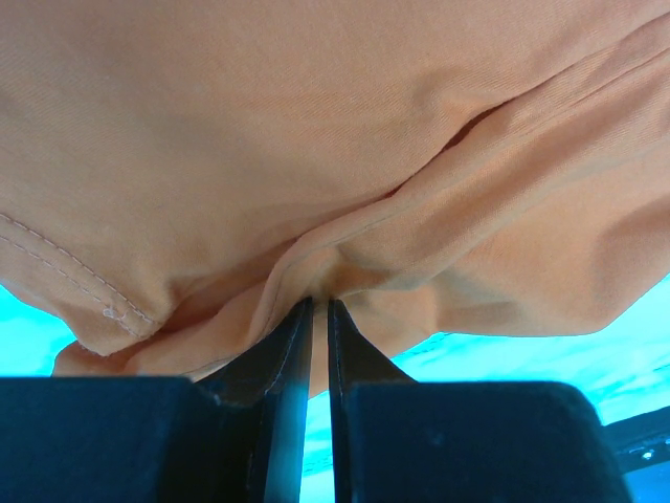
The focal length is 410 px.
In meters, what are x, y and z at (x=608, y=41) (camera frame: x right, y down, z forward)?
(0.067, -0.054, 0.101)

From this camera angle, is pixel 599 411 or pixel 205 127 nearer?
pixel 205 127

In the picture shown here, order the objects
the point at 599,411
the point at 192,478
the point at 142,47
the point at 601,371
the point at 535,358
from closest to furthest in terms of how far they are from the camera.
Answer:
the point at 192,478 → the point at 142,47 → the point at 535,358 → the point at 601,371 → the point at 599,411

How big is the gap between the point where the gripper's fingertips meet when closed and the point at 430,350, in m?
0.066

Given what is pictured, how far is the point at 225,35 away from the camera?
0.087 m

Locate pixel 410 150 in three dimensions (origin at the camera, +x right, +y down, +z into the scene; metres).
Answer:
(0.020, -0.029, 0.112)

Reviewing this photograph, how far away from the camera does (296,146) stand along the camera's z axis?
10.5 centimetres

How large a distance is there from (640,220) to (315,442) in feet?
0.623

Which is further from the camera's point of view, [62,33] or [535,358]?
[535,358]

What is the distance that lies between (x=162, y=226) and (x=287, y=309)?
0.155 ft

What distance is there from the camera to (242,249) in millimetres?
129

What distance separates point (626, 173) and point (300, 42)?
0.111 m

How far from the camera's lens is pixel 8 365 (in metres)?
0.151

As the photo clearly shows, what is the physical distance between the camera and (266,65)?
9.3cm

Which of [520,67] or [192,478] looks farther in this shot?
[520,67]

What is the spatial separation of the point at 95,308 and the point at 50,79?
7.1 centimetres

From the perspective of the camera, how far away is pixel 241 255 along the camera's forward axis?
5.13 inches

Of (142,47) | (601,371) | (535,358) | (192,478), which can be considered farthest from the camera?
(601,371)

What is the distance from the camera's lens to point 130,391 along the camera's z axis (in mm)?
33

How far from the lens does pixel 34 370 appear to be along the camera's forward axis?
6.08 inches

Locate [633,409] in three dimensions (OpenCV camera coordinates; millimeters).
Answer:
(199, 102, 272)

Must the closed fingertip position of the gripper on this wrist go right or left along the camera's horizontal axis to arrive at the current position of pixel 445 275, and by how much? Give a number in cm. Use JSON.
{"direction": "right", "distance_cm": 4.4}

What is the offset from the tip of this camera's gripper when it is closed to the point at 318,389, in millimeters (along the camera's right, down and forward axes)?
(-2, 41, 36)

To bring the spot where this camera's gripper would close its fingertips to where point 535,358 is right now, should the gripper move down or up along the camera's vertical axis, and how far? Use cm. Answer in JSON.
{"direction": "down", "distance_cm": 3.3}

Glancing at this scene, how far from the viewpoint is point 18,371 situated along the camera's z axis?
0.154 metres

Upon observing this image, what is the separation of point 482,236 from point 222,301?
9.0 cm

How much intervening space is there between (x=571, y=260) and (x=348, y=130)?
0.101 m
